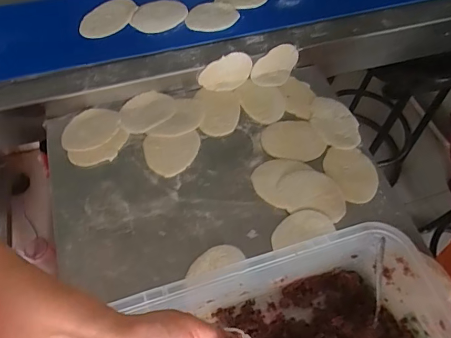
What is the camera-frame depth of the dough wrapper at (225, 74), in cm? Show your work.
Edges: (200, 86), (251, 58)
Actual size across the view ≈ 9.9 cm
Size in the image = √((251 − 200)² + (86 − 58)²) = 58 px
Focal length ≈ 410 px
Distance = focal length × actual size ÷ size in the image = 410 × 9.9 ÷ 58 = 70.0 cm
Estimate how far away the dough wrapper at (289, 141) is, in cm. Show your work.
Edges: (260, 135), (327, 145)
Actual size across the view ≈ 10.9 cm
Size in the image = √((327 − 260)² + (145 − 135)²) = 68 px
Distance = focal length × actual size ÷ size in the image = 410 × 10.9 ÷ 68 = 65.7 cm
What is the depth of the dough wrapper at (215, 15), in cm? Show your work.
Edges: (184, 20), (239, 14)
Actual size across the view ≈ 10.1 cm
Size in the image = √((239 − 184)² + (20 − 14)²) = 55 px
Distance = focal length × actual size ÷ size in the image = 410 × 10.1 ÷ 55 = 75.3 cm
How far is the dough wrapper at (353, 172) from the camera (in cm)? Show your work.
Edges: (355, 148), (355, 204)
Actual size across the view ≈ 8.5 cm
Size in the image = 204 − 148 = 56 px
Distance = focal length × actual size ÷ size in the image = 410 × 8.5 ÷ 56 = 62.2 cm
